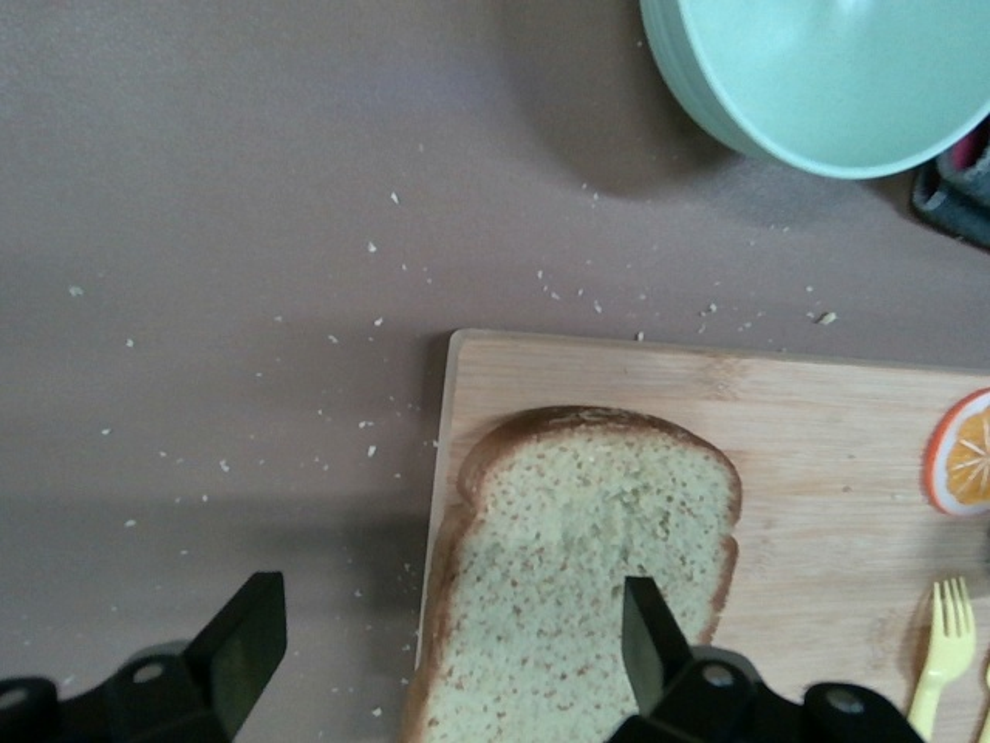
For the jaws to point directly at the green bowl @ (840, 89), the camera frame direction is up.
Distance from the claw tips to the wooden cutting board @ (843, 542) is estimated at 17.9 cm.
The end effector reaches the yellow fork @ (953, 627) with its fingertips after moving 21.6 cm right, 6.6 cm down and 9.4 cm forward.
The lateral shift required before the jaws line up with the green bowl is 12.0 cm right.
